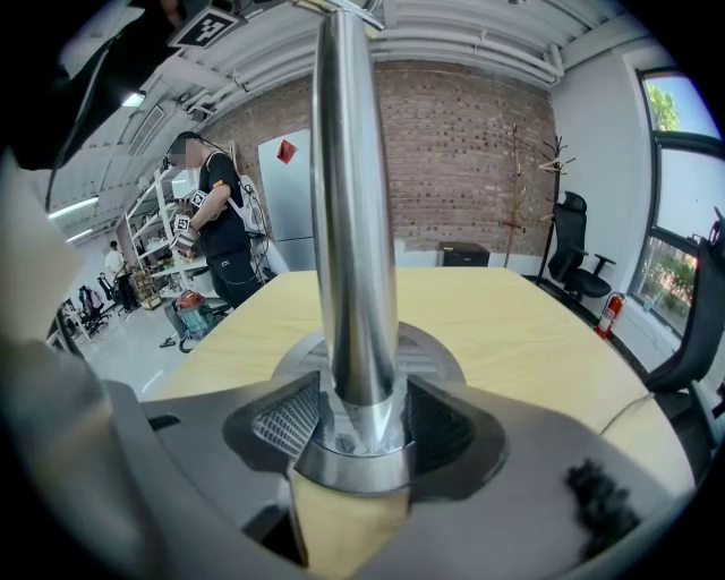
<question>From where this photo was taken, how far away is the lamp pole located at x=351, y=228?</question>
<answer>About 2.7 inches.</answer>
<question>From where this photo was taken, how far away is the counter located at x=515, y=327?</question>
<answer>About 7.5 inches.</answer>
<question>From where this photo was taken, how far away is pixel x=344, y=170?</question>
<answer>About 2.6 inches.</answer>
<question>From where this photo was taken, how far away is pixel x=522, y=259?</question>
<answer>About 66.4 inches.</answer>
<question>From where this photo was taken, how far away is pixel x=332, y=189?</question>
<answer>About 2.7 inches.</answer>
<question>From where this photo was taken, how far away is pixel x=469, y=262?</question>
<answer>About 52.9 inches.</answer>
